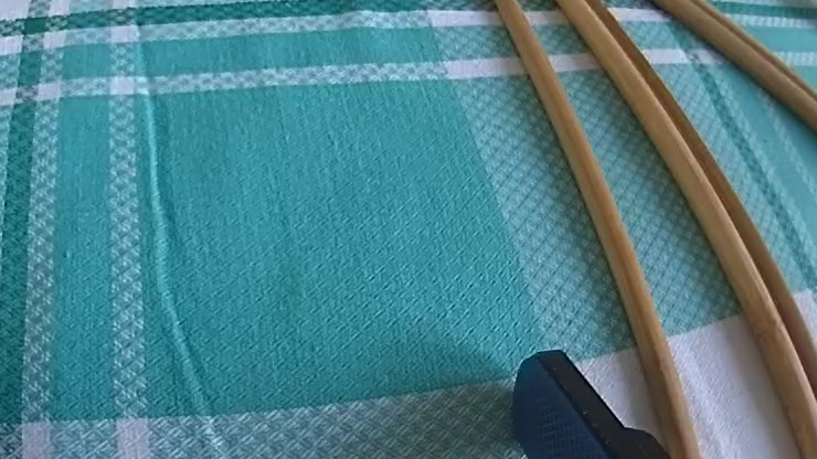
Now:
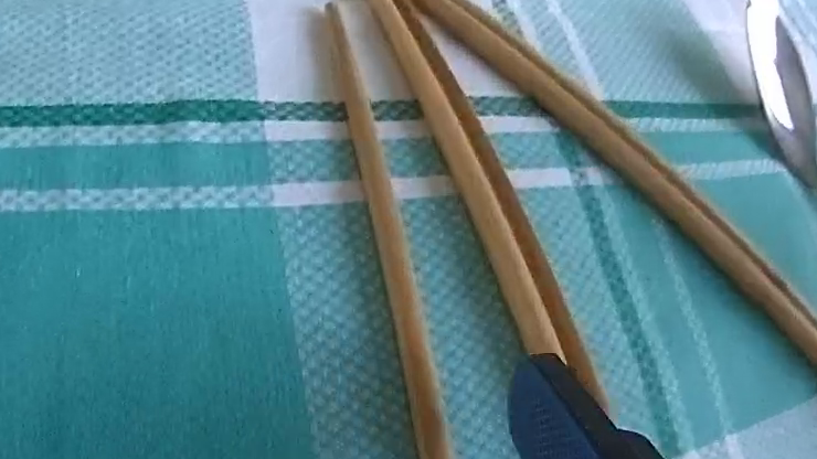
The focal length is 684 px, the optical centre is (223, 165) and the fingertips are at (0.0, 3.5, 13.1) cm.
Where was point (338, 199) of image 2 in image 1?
[503, 72]
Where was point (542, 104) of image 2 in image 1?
out of view
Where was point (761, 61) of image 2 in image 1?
out of view
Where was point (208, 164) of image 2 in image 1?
[386, 45]
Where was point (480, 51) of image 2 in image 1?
out of view
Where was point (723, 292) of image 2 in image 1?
out of view
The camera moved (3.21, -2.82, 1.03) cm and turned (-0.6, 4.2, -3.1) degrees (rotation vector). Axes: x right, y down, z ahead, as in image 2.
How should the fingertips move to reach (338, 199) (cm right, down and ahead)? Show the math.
In image 1: (503, 72)
Lens distortion: noticeable, but triangulation still works here
With the camera's turn undone = (503, 72) rotated by (0.6, -4.2, 3.1) degrees = (451, 81)
Disparity in y = 81 - 199 = -118 px
Pixels from centre = 81 - 165 = -84 px
Depth = (focal length * move down - pixels from centre * move ahead) / disparity = (684 * (-2.82) - (-84) * 1.03) / (-118) = (-1928.88 - (-86.52)) / (-118) = -1842.36 / (-118) = 15.6 cm
Right of the camera = (x - centre x) * depth / focal length = (338 - 223) * 15.6 / 684 = 2.6 cm
Down from the camera = (y - centre y) * depth / focal length = (199 - 165) * 15.6 / 684 = 0.8 cm
From the fingertips = (right, down, depth) - fingertips = (2.6, 0.8, 15.6) - (0.0, 3.5, 13.1) = (2.6, -2.7, 2.5) cm
Is that point where the fingertips would close? no
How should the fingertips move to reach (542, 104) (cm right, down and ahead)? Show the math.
In image 1: out of view, so can't triangulate
Depth ≈ 16.8 cm
Right of the camera ≈ 8.5 cm
Down from the camera ≈ -1.6 cm
From the fingertips = (right, down, depth) - fingertips = (8.5, -1.6, 16.8) - (0.0, 3.5, 13.1) = (8.5, -5.1, 3.7) cm
Is that point where the fingertips would close? no
